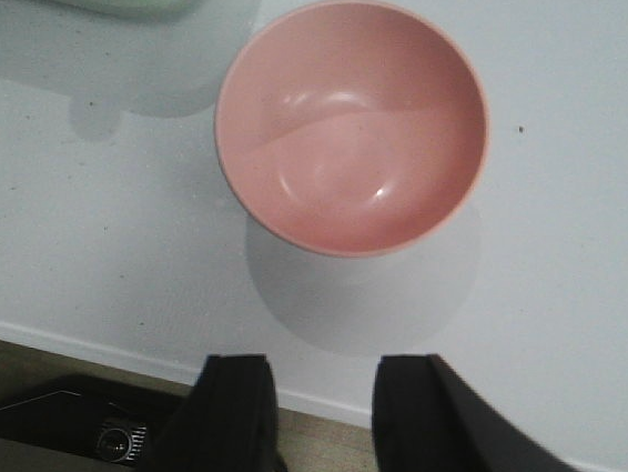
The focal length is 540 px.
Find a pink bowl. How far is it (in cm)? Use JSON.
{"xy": [351, 126], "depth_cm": 31.8}
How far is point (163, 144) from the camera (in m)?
0.326
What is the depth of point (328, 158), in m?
0.317
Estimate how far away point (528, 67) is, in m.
0.339
